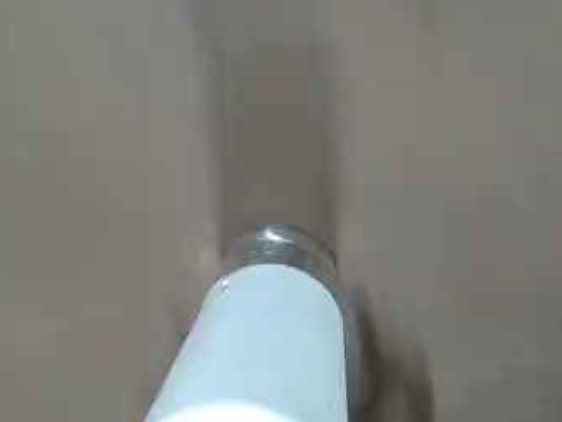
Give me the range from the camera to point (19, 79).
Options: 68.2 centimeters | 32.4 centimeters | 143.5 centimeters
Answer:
32.4 centimeters
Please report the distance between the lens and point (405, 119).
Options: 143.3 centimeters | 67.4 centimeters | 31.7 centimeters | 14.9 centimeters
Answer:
31.7 centimeters
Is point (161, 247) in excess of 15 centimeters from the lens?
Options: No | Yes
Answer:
Yes
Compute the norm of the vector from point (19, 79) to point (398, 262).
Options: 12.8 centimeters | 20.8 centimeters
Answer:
20.8 centimeters
